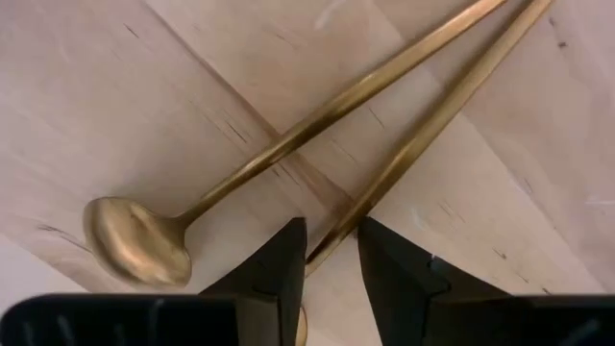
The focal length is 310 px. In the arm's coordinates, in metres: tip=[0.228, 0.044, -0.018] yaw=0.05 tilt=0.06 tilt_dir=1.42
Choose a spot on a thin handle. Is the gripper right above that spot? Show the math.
Thin handle: pixel (417, 138)
Going straight down, the gripper lands at: (335, 226)
Error right in the picture ≈ 0.024 m
Error up in the picture ≈ 0.033 m
Picture right, in the arm's axes = (cos(yaw), sin(yaw)) = (cos(0.05), sin(0.05)) = (0.999, 0.050)
Picture up, in the arm's axes = (-sin(yaw), cos(yaw)) = (-0.050, 0.999)
Move = error right × picture right + error up × picture up = 0.024 × (0.999, 0.050) + 0.033 × (-0.050, 0.999) = (0.022, 0.034) m
New position = tip + move = (0.228, 0.044) + (0.022, 0.034) = (0.250, 0.078) m
Distance to move = √(0.022² + 0.034²) = 0.040 m
Lined up (within 0.02 m)? 0.040 ≥ 0.02, so no
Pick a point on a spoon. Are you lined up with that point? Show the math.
Spoon: pixel (135, 236)
Going straight down, the gripper lands at: (335, 226)
Error right in the picture ≈ -0.059 m
Error up in the picture ≈ 0.007 m, ignoring height (the point only appears below the landing spot because of the viewpoint)
Picture right, in the arm's axes = (cos(yaw), sin(yaw)) = (cos(0.05), sin(0.05)) = (0.999, 0.050)
Picture up, in the arm's axes = (-sin(yaw), cos(yaw)) = (-0.050, 0.999)
Move = error right × picture right + error up × picture up = -0.059 × (0.999, 0.050) + 0.007 × (-0.050, 0.999) = (-0.059, 0.004) m
New position = tip + move = (0.228, 0.044) + (-0.059, 0.004) = (0.169, 0.048) m
Distance to move = √((-0.059)² + 0.004²) = 0.059 m
Lined up (within 0.02 m)? 0.059 ≥ 0.02, so no
